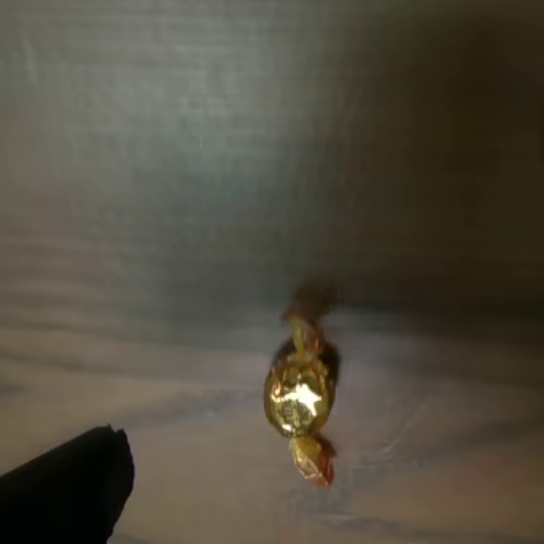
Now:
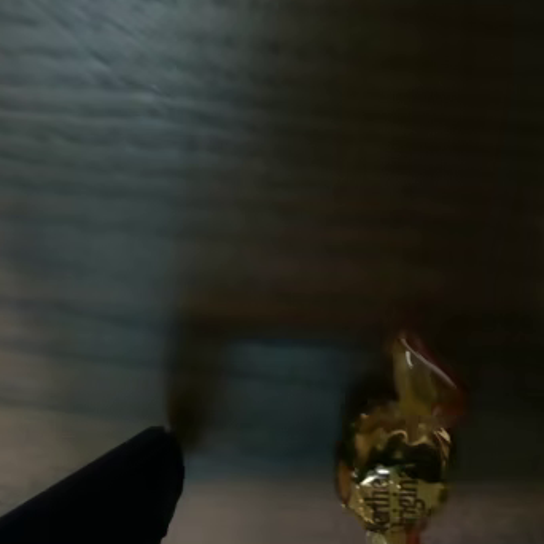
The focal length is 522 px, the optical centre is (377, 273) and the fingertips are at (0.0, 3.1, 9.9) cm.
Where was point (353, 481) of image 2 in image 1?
[273, 400]
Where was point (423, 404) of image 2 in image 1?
[307, 351]
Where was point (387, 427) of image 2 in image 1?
[289, 368]
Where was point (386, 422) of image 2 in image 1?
[289, 365]
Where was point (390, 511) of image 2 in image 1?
[294, 419]
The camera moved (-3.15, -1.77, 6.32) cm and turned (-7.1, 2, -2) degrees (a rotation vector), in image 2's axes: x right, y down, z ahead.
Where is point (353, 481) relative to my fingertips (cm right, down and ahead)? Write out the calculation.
Match in image 1: (273, 400)
Lens distortion: small
Corrected for the turn = (273, 400) rotated by (7.1, -2, 2) degrees = (253, 330)
Parallax in y = 330 - 481 = -151 px
Pixels from centre = 330 - 273 = 57 px
Depth = (focal length * move down - pixels from centre * move ahead) / parallax = (522 * (-1.77) - 57 * 6.32) / (-151) = (-923.94 - 360.24) / (-151) = -1284.18 / (-151) = 8.5 cm
Right of the camera = (x - centre x) * depth / focal length = (353 - 377) * 8.5 / 522 = -0.4 cm
Down from the camera = (y - centre y) * depth / focal length = (481 - 273) * 8.5 / 522 = 3.4 cm
From the fingertips = (right, down, depth) - fingertips = (-0.4, 3.4, 8.5) - (0.0, 3.1, 9.9) = (-0.4, 0.3, -1.4) cm
Between the fingers? yes
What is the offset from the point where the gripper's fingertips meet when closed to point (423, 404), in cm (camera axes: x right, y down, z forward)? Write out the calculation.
Match in image 1: (307, 351)
Lens distortion: small
Corrected for the turn = (307, 351) rotated by (7.1, -2, 2) degrees = (288, 283)
Parallax in x = 288 - 423 = -135 px
Pixels from centre = 288 - 377 = -89 px
Depth = (focal length * move right - pixels from centre * move ahead) / parallax = (522 * (-3.15) - (-89) * 6.32) / (-135) = (-1644.3 - (-562.48)) / (-135) = -1081.82 / (-135) = 8.0 cm
Right of the camera = (x - centre x) * depth / focal length = (423 - 377) * 8.0 / 522 = 0.7 cm
Down from the camera = (y - centre y) * depth / focal length = (404 - 273) * 8.0 / 522 = 2.0 cm
From the fingertips = (right, down, depth) - fingertips = (0.7, 2.0, 8.0) - (0.0, 3.1, 9.9) = (0.7, -1.1, -1.9) cm
Between the fingers? no
